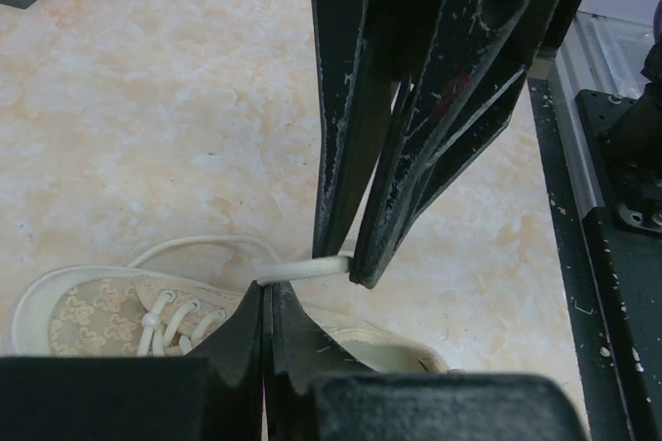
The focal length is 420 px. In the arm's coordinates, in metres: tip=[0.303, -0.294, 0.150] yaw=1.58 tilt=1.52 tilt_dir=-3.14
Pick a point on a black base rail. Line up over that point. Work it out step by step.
Black base rail: at (621, 244)
Spot straight below the gripper: (271, 288)
Gap right in the image ≈ 0.303 m
Gap up in the image ≈ 0.131 m
Image right, in the arm's axes = (cos(yaw), sin(yaw)) = (cos(1.58), sin(1.58)) = (-0.009, 1.000)
Image up, in the arm's axes = (-sin(yaw), cos(yaw)) = (-1.000, -0.009)
Move = gap right × image right + gap up × image up = 0.303 × (-0.009, 1.000) + 0.131 × (-1.000, -0.009) = (-0.134, 0.302) m
New position = tip + move = (0.303, -0.294) + (-0.134, 0.302) = (0.169, 0.008) m
Distance to move = √((-0.134)² + 0.302²) = 0.330 m
Lined up already (within 0.02 m)? 0.330 ≥ 0.02, so no
